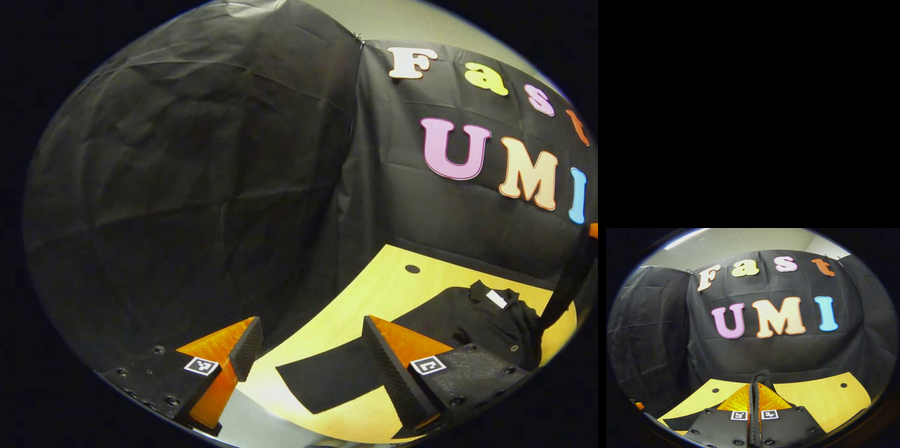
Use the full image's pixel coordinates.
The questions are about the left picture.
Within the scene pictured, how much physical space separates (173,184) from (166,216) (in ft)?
0.22

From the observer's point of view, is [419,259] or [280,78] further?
[419,259]

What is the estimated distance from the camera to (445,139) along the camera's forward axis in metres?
0.59

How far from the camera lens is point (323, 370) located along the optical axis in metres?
0.21

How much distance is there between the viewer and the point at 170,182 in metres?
0.30

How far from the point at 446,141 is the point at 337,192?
0.57 m

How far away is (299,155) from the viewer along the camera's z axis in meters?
0.57

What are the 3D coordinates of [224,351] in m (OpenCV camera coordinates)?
(-0.042, 0.077, 0.080)

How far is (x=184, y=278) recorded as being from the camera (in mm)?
370

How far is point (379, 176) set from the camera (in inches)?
32.36

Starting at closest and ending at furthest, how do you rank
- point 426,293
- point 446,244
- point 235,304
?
1. point 426,293
2. point 235,304
3. point 446,244

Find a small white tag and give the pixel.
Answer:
[497, 299]

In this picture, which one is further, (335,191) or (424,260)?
(335,191)

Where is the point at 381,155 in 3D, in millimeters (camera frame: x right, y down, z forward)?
(372, -361, 798)

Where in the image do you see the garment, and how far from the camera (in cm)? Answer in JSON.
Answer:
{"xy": [462, 320], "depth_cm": 25.6}

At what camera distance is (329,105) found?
2.038ft

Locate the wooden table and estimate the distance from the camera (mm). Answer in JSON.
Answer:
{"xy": [379, 289], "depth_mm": 404}

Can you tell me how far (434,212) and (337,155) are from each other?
49.5 cm

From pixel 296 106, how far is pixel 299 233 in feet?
1.56

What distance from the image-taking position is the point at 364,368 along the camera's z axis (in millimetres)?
207
